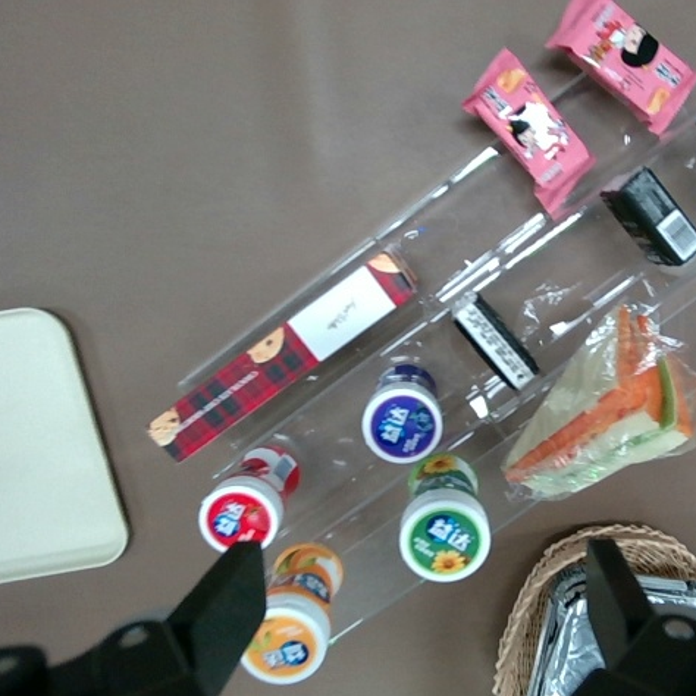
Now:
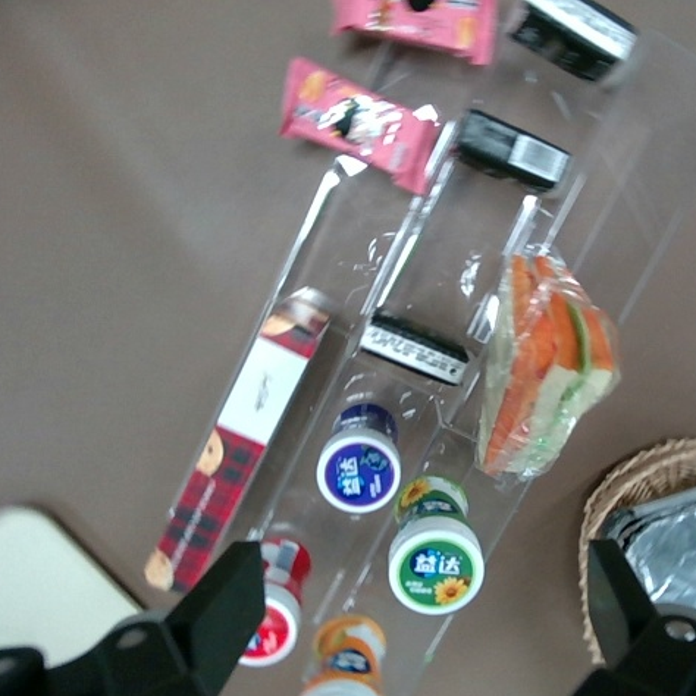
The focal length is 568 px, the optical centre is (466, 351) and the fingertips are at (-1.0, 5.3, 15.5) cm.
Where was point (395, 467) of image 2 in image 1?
[436, 435]
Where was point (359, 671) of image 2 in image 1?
[321, 598]
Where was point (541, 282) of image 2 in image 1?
[644, 338]
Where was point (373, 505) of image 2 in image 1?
[399, 459]
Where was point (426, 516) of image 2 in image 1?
[456, 489]
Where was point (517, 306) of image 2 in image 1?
[621, 348]
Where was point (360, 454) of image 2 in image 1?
[413, 409]
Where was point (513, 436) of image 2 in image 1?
[558, 455]
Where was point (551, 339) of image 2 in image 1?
[644, 388]
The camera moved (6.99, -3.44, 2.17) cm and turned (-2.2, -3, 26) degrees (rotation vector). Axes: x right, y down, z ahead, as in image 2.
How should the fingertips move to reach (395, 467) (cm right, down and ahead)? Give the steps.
Match in image 1: (436, 435)
Lens distortion: small
Without the rotation = (436, 435) rotated by (2.2, 3, -26) degrees = (500, 412)
Disparity in x = 500 - 395 = 105 px
Pixels from centre = 500 - 466 = 34 px
Depth = (focal length · move right - pixels from centre · move ahead) / disparity = (568 · 6.99 - 34 · 2.17) / 105 = (3970.32 - 73.78) / 105 = 3896.54 / 105 = 37.1 cm
Right of the camera = (x - centre x) · depth / focal length = (395 - 466) · 37.1 / 568 = -4.6 cm
Down from the camera = (y - centre y) · depth / focal length = (467 - 351) · 37.1 / 568 = 7.6 cm
From the fingertips = (right, down, depth) - fingertips = (-4.6, 7.6, 37.1) - (-1.0, 5.3, 15.5) = (-3.6, 2.3, 21.6) cm
Between the fingers? no
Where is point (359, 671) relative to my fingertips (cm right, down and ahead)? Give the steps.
Match in image 1: (321, 598)
Lens distortion: small
Without the rotation = (321, 598) rotated by (2.2, 3, -26) degrees = (468, 602)
Disparity in x = 468 - 359 = 109 px
Pixels from centre = 468 - 466 = 2 px
Depth = (focal length · move right - pixels from centre · move ahead) / disparity = (568 · 6.99 - 2 · 2.17) / 109 = (3970.32 - 4.34) / 109 = 3965.98 / 109 = 36.4 cm
Right of the camera ≈ -6.9 cm
Down from the camera ≈ 20.8 cm
From the fingertips = (right, down, depth) - fingertips = (-6.9, 20.8, 36.4) - (-1.0, 5.3, 15.5) = (-5.9, 15.5, 20.9) cm
Between the fingers? no
